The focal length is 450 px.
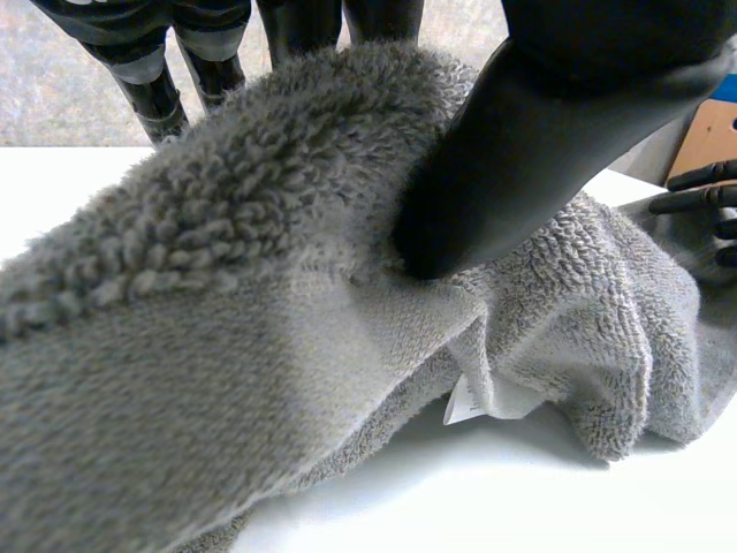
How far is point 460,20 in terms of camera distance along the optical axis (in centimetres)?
78.3

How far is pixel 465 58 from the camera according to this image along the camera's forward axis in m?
0.825

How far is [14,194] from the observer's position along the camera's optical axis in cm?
45.3

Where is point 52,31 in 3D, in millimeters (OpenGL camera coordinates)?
(-375, 294, -530)

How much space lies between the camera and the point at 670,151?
50.35 inches

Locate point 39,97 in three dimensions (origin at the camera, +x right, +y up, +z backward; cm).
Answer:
(-40.7, 22.6, -55.3)

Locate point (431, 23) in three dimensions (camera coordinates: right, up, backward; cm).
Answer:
(10.4, 43.5, -76.0)

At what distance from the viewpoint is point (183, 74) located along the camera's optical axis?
2.020ft

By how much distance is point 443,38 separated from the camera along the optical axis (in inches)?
30.90

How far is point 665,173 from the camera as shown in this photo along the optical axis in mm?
1321

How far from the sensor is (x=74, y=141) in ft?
1.937

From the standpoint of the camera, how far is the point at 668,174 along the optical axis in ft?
4.356
